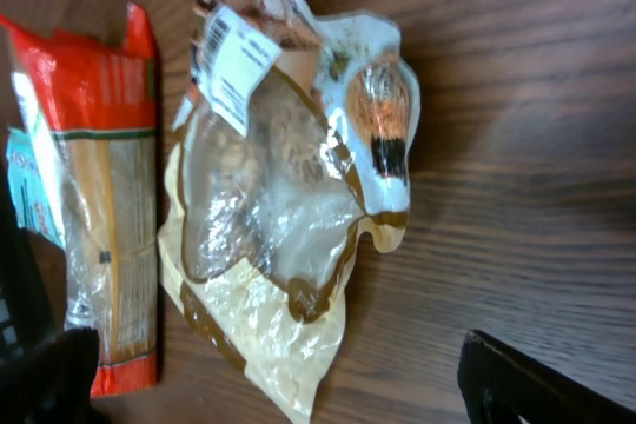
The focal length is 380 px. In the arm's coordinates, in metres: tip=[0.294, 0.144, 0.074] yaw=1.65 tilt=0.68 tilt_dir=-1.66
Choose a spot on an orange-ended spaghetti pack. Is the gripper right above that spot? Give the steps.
Orange-ended spaghetti pack: at (81, 80)
Spot straight below the gripper: (405, 245)
Gap right in the picture ≈ -0.170 m
Gap up in the picture ≈ 0.065 m
Picture right, in the arm's axes = (cos(yaw), sin(yaw)) = (cos(1.65), sin(1.65)) = (-0.079, 0.997)
Picture up, in the arm's axes = (-sin(yaw), cos(yaw)) = (-0.997, -0.079)
Move = gap right × picture right + gap up × picture up = -0.170 × (-0.079, 0.997) + 0.065 × (-0.997, -0.079) = (-0.051, -0.175) m
Target = tip + move = (0.294, 0.144) + (-0.051, -0.175) = (0.243, -0.031) m
Distance to move = √((-0.051)² + (-0.175)²) = 0.182 m
Lined up (within 0.02 m)? 0.182 ≥ 0.02, so no
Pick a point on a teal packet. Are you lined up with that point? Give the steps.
Teal packet: at (24, 177)
Spot straight below the gripper: (405, 245)
Gap right in the picture ≈ -0.360 m
Gap up in the picture ≈ -0.022 m (as if seen from straight overhead; perspective puts the point's pixel above the landing spot)
Picture right, in the arm's axes = (cos(yaw), sin(yaw)) = (cos(1.65), sin(1.65)) = (-0.079, 0.997)
Picture up, in the arm's axes = (-sin(yaw), cos(yaw)) = (-0.997, -0.079)
Move = gap right × picture right + gap up × picture up = -0.360 × (-0.079, 0.997) + (-0.022) × (-0.997, -0.079) = (0.050, -0.357) m
Target = tip + move = (0.294, 0.144) + (0.050, -0.357) = (0.344, -0.213) m
Distance to move = √(0.050² + (-0.357)²) = 0.360 m
Lined up (within 0.02 m)? 0.360 ≥ 0.02, so no
